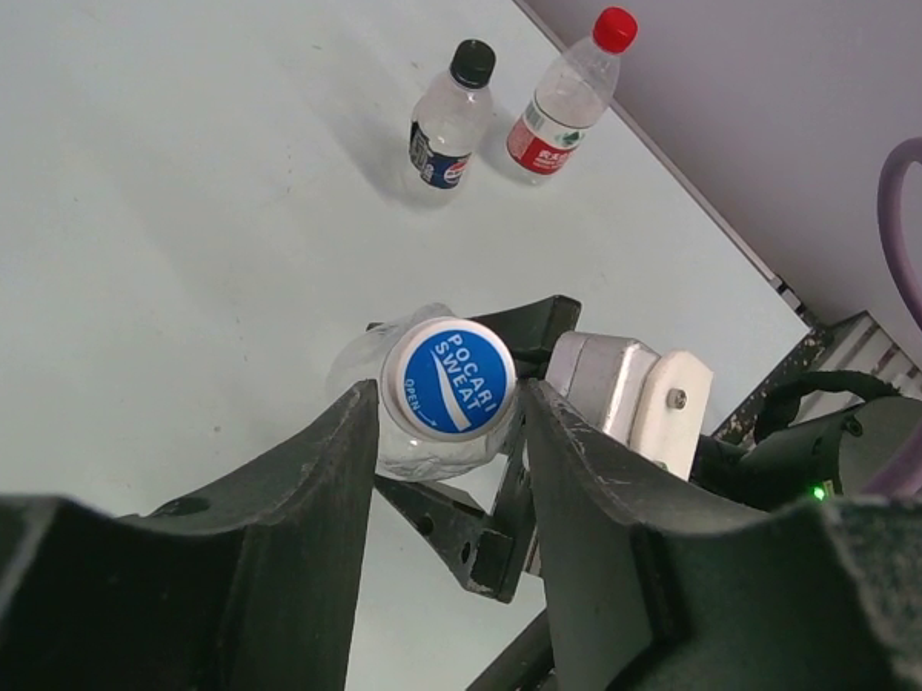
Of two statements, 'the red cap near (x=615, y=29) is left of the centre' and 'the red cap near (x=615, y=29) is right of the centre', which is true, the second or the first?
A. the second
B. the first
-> A
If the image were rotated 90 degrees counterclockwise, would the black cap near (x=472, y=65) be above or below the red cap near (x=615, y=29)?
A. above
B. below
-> B
